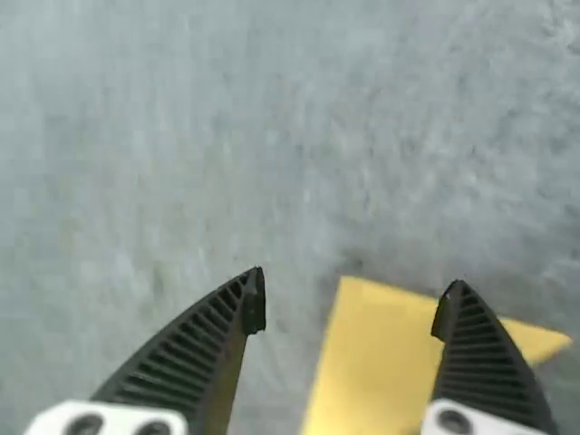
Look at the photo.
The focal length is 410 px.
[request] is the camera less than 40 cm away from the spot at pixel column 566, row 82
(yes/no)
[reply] Yes.
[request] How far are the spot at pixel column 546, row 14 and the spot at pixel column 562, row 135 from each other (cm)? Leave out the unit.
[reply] 5.5
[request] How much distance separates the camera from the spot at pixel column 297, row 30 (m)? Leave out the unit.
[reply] 0.201
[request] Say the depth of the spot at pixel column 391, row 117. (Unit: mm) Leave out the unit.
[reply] 175
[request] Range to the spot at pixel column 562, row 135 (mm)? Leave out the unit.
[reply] 154
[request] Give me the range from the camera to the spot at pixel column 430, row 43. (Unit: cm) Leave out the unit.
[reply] 18.0
